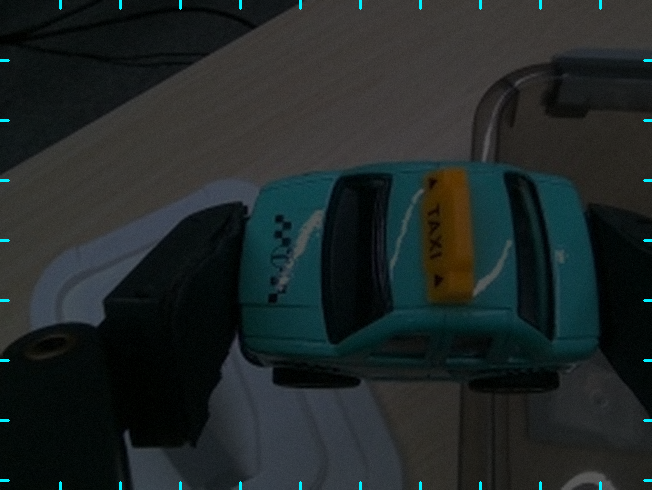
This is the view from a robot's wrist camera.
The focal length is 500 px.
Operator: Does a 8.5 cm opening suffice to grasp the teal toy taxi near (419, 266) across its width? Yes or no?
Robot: Yes
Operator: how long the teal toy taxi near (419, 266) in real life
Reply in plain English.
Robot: The actual length of the teal toy taxi near (419, 266) is close to 6.2 cm.
